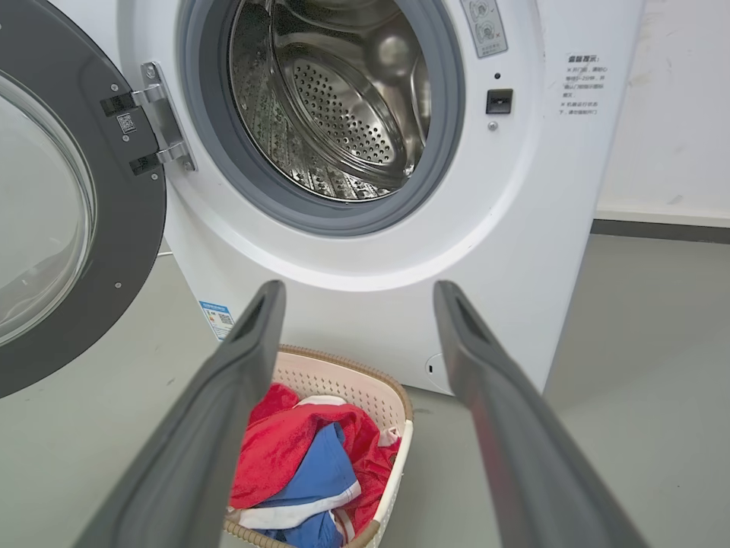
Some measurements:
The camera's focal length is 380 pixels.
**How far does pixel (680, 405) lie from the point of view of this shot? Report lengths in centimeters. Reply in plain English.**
The camera sees pixel (680, 405) at a depth of 59.7cm.

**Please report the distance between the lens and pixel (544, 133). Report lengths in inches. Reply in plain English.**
Pixel (544, 133) has a depth from the camera of 13.1in.

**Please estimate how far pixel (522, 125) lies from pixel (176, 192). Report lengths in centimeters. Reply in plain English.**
The estimated distance from pixel (176, 192) to pixel (522, 125) is 46.6cm.

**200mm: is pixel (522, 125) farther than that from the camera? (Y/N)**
Y

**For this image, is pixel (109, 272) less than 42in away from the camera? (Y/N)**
Y

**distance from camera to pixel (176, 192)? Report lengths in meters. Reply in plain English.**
In camera coordinates, pixel (176, 192) has a depth of 0.542m.

